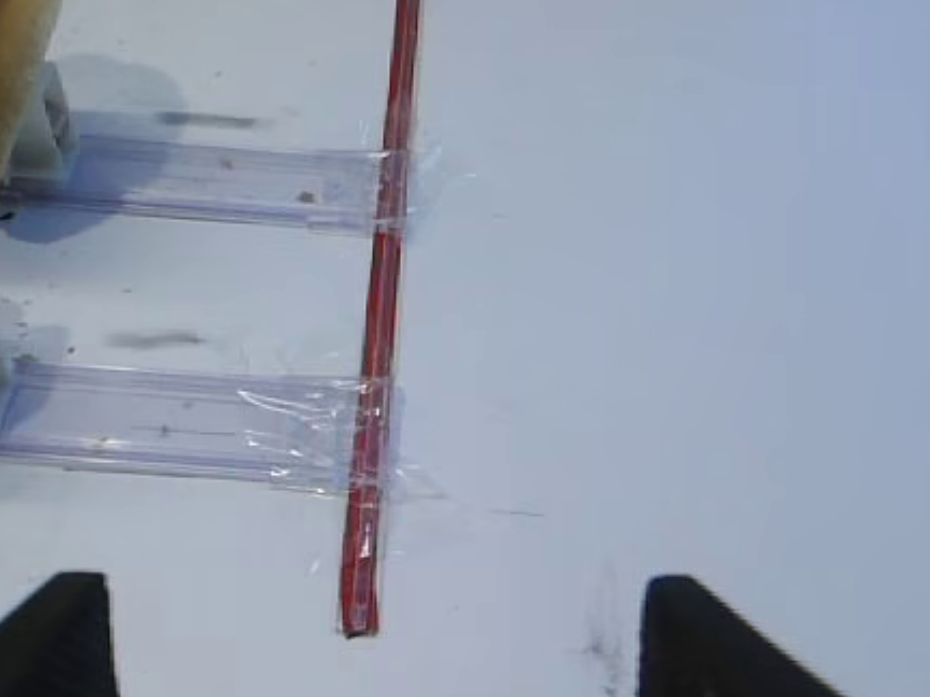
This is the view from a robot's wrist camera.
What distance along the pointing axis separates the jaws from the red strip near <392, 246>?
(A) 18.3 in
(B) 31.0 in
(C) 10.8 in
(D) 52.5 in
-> C
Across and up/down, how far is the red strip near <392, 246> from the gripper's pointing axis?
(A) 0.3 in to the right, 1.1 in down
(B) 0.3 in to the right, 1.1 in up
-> A
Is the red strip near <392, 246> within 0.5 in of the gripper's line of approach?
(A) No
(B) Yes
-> A
